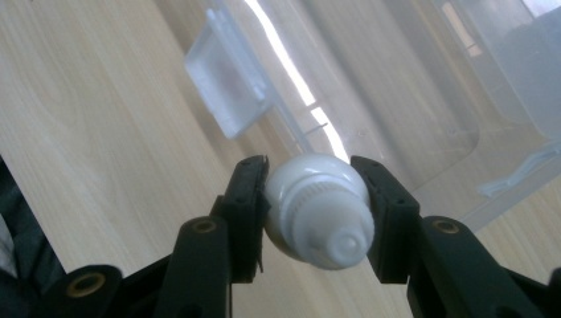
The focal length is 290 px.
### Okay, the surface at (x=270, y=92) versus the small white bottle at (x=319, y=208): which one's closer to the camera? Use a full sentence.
Of the surface at (x=270, y=92) and the small white bottle at (x=319, y=208), nearest the camera position is the small white bottle at (x=319, y=208).

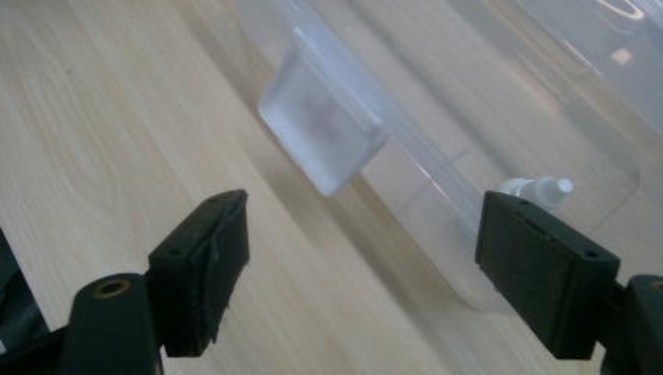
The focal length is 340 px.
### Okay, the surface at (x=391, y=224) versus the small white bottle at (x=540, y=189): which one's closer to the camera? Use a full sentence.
Of the surface at (x=391, y=224) and the small white bottle at (x=540, y=189), nearest the camera position is the small white bottle at (x=540, y=189).

